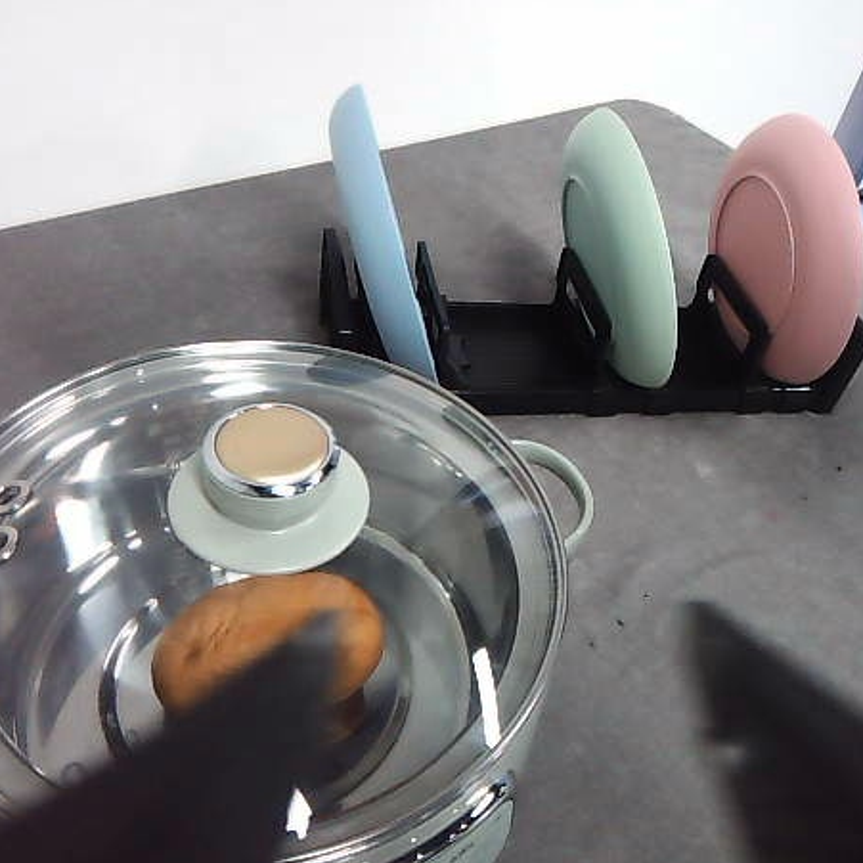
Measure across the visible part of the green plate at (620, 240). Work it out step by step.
Physical size ≈ 19.6 cm
Edges: (582, 119), (659, 387)
Size in pixels = sqrt((659 - 582)^2 + (387 - 119)^2) = 279 px
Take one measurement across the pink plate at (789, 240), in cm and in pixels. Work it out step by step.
Physical size ≈ 19.3 cm
Edges: (786, 115), (786, 381)
Size in pixels = 381 - 115 = 266 px
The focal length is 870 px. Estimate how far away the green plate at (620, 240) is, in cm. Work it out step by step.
Depth = focal length * physical size / size in pixels = 870 * 19.6 / 279 = 61.1 cm
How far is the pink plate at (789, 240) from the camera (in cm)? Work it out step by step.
Depth = focal length * physical size / size in pixels = 870 * 19.3 / 266 = 63.1 cm
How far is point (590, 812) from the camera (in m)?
0.433
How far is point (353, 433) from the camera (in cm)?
43.1
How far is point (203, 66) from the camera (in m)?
0.723
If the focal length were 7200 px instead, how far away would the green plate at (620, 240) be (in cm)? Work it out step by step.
Depth = focal length * physical size / size in pixels = 7200 * 19.6 / 279 = 505.8 cm
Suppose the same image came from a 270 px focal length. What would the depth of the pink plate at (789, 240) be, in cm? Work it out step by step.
Depth = focal length * physical size / size in pixels = 270 * 19.3 / 266 = 19.6 cm
